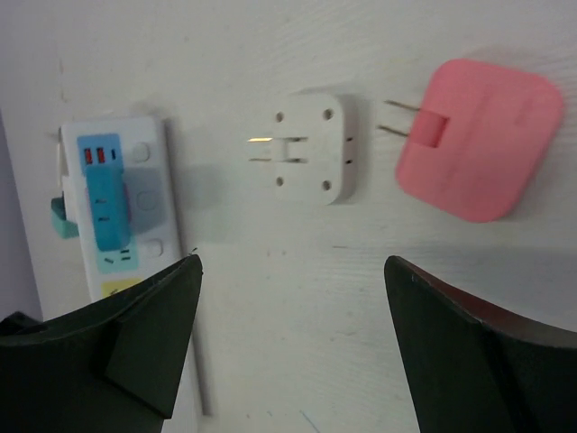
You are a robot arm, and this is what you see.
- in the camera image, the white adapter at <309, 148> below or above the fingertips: above
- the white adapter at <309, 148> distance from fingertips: 0.086 m
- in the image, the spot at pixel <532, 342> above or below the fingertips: below
